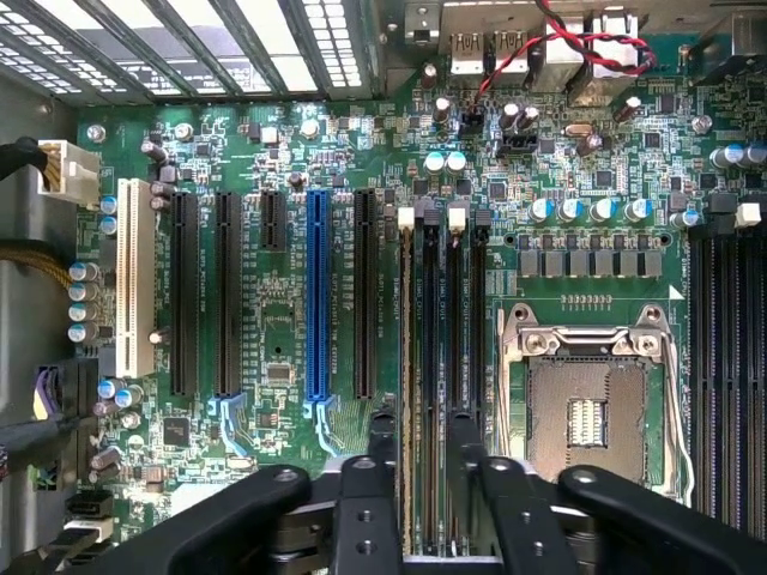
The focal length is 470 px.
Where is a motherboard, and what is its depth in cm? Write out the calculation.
Location: (318, 266)
Edge pixels: (83, 355), (689, 278)
Apparent size = √((689 - 83)² + (355 - 278)²) = 611 px
Actual size ≈ 27.2 cm
Distance = focal length × actual size / apparent size = 470 × 27.2 / 611 = 20.9 cm
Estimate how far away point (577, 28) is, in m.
0.177
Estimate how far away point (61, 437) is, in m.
0.164
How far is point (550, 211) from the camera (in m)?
0.197
